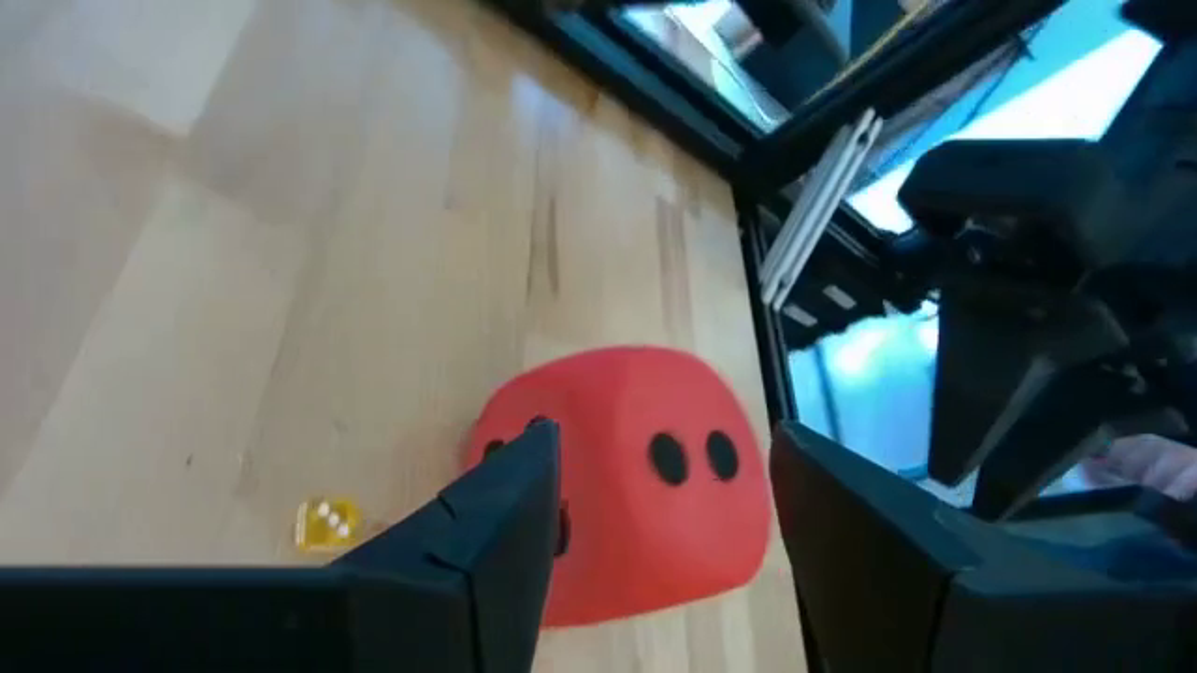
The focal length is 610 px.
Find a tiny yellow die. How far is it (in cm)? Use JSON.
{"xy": [330, 524], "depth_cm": 17.8}
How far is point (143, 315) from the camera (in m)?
0.165
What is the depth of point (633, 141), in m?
0.397
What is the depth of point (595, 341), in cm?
29.3
